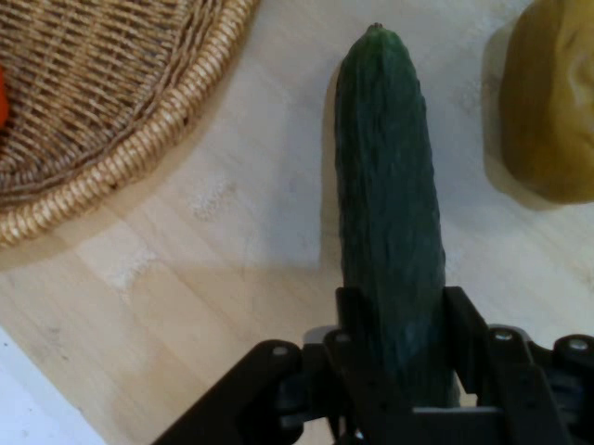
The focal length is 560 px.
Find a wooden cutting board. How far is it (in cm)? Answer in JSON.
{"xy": [214, 307], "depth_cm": 24.1}
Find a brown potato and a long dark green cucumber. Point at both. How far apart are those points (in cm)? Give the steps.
Brown potato: at (549, 103), depth ≈ 20.7 cm
Long dark green cucumber: at (390, 213), depth ≈ 17.6 cm
Offset in the image plane ≈ 7.5 cm
Depth offset = 20.7 - 17.6 = 3.1 cm
Straight-line distance = √(offset in the image plane² + depth offset²) = √(7.5² + 3.1²) = 8.1 cm
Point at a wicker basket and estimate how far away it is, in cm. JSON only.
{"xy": [112, 103], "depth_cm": 25.9}
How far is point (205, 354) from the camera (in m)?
0.24
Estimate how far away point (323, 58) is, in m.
0.27
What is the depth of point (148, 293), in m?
0.24
